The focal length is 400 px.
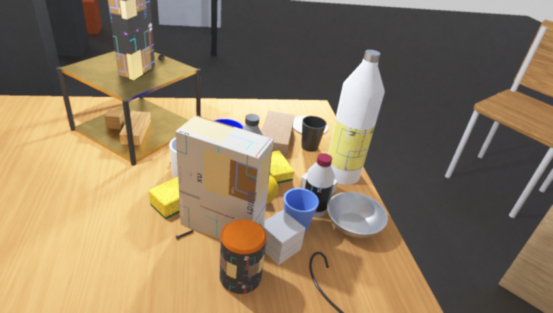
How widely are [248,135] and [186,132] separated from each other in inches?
4.06

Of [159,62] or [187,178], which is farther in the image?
[159,62]

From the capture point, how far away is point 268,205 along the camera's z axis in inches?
33.85

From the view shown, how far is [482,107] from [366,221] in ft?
4.876

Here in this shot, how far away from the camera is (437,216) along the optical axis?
198.9 cm

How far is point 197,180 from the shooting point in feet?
2.304

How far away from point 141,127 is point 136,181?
0.565ft

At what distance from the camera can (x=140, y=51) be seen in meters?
0.900

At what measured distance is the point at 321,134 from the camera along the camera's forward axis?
1.014 metres

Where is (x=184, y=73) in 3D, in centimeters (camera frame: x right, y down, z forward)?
(-22.2, -20.2, 96.1)

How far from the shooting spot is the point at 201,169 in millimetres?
685

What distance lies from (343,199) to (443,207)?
140.0cm

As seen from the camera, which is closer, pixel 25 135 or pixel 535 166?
pixel 25 135

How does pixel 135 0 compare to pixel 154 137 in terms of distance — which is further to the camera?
pixel 154 137

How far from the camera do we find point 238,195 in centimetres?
68.3

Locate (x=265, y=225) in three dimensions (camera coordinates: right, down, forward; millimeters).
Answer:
(-21, 126, 727)

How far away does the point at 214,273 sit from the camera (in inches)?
27.63

